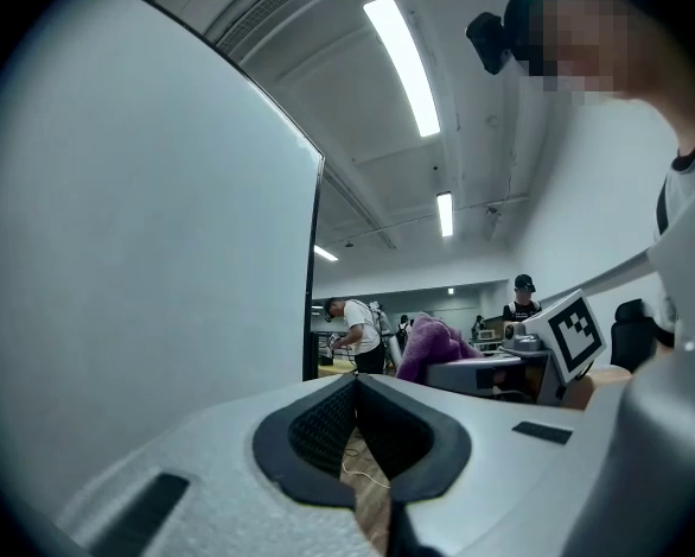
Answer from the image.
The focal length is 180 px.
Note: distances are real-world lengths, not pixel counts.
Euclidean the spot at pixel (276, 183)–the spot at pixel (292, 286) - 22 cm
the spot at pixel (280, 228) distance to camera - 34 cm
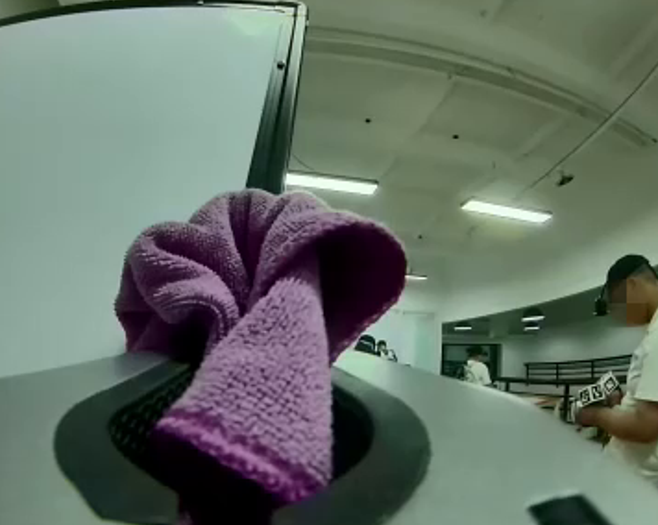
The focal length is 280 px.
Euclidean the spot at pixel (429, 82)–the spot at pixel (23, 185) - 261 cm
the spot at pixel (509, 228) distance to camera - 418 cm
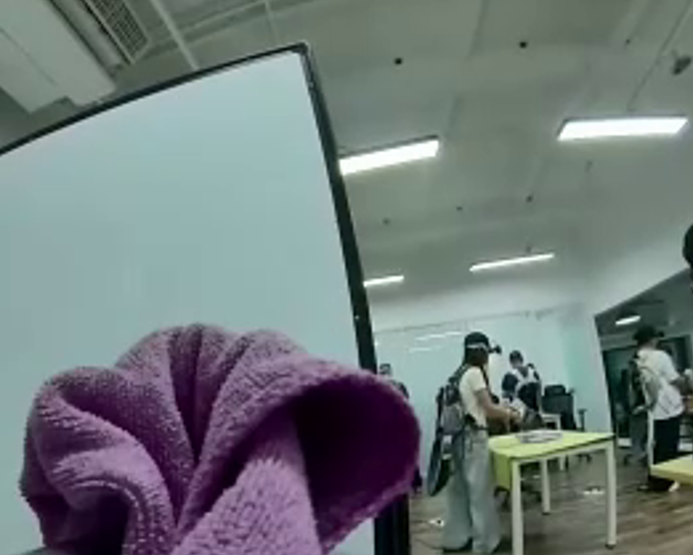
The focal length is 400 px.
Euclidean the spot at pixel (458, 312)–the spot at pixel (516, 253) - 112 cm
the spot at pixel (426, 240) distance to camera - 525 cm
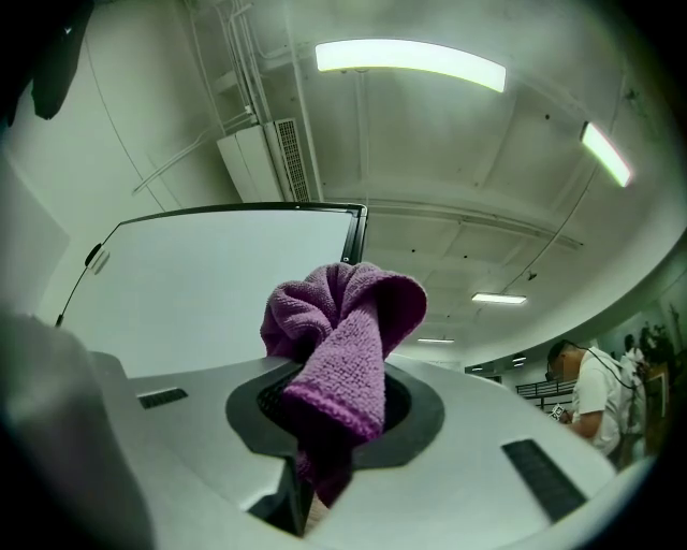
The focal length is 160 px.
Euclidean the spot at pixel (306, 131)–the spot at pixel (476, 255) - 298 cm
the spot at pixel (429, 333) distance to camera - 417 cm
